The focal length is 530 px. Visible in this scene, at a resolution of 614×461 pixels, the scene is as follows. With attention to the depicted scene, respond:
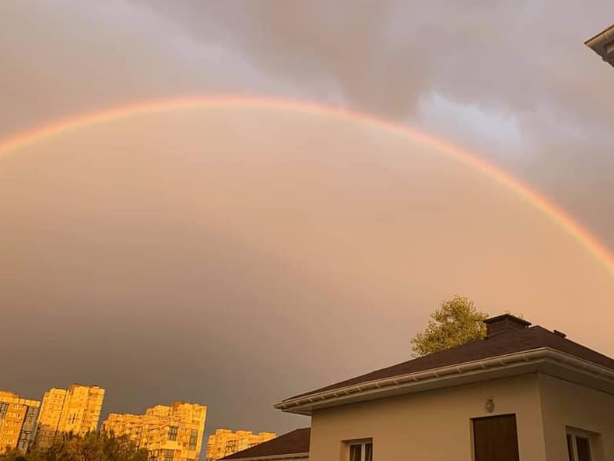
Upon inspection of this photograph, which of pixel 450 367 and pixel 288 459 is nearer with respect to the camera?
pixel 450 367

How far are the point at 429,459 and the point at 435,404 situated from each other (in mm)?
1045

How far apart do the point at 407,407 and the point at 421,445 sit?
0.83 meters

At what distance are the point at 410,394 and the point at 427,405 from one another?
52 centimetres

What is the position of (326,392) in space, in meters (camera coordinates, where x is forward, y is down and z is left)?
(12.24, 3.80, -0.47)

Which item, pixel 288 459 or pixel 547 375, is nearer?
pixel 547 375

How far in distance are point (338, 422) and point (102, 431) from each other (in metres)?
47.6

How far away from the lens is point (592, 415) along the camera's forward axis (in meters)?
9.12

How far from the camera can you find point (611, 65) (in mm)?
6550

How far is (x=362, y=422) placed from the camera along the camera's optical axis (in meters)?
11.8

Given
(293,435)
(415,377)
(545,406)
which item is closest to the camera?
(545,406)

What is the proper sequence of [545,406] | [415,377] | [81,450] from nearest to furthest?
[545,406], [415,377], [81,450]

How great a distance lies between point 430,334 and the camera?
34.7m

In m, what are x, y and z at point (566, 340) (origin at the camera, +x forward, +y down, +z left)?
(12.69, 2.74, -6.47)

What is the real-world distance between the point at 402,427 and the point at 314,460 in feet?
10.2

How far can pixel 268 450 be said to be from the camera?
1806 centimetres

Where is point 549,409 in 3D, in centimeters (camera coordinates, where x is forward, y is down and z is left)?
(847, 297, -403)

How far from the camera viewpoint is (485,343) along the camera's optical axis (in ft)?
38.9

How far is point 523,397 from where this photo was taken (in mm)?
8728

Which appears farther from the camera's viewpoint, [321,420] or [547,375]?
[321,420]

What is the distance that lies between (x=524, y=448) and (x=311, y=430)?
6199mm

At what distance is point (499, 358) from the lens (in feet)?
28.2

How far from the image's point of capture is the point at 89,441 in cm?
4910
